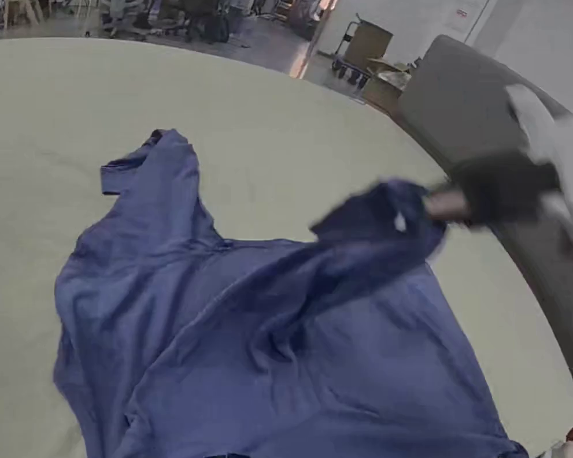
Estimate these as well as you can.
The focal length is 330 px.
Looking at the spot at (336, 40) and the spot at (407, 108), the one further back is the spot at (336, 40).
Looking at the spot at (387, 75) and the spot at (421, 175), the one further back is the spot at (387, 75).
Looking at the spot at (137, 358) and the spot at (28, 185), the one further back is the spot at (28, 185).
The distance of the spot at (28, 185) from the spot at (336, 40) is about 8.00 m.
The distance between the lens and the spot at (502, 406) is 0.43 m.
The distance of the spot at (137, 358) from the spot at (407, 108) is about 1.59 m.
